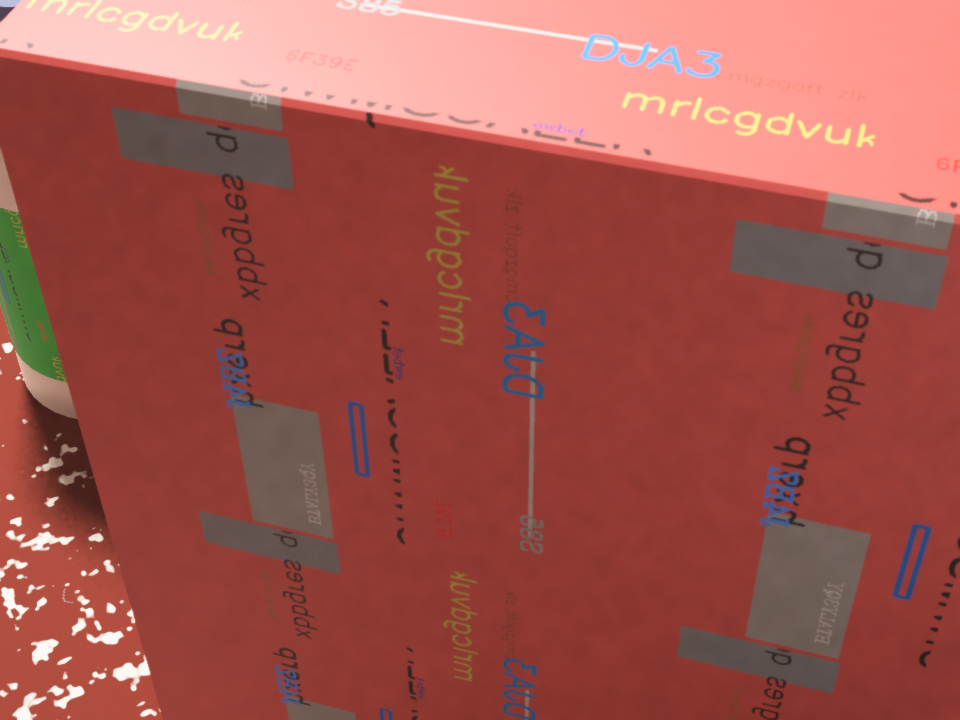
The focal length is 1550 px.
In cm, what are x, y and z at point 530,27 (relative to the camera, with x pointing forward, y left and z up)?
(20.7, -0.7, 4.4)

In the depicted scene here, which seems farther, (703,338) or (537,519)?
(537,519)

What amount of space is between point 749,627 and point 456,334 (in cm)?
6.9

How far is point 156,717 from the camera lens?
372mm

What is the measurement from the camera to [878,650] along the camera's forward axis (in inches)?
9.27

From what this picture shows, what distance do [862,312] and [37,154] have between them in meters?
0.113

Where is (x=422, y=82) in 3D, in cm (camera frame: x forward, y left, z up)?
(19.8, 0.7, 3.5)

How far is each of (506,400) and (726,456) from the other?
0.032 metres

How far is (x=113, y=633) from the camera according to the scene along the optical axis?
39.0 centimetres

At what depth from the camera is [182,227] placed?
0.217 m

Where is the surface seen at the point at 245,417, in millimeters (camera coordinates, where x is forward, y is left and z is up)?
(242, 37, -9)

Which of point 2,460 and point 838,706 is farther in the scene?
point 2,460

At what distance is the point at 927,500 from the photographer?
21.0cm

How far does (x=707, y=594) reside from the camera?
238 mm

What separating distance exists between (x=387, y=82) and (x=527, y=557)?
84mm

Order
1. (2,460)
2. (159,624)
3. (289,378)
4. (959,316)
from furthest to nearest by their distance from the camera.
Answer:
(2,460), (159,624), (289,378), (959,316)

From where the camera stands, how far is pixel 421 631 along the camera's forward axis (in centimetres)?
26.9

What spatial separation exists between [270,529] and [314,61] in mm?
91

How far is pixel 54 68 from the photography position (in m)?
0.203

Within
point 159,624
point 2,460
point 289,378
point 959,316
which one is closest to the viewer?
point 959,316

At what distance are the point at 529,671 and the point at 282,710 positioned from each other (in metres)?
0.060

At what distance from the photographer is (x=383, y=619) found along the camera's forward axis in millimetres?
270

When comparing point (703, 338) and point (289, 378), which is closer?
point (703, 338)
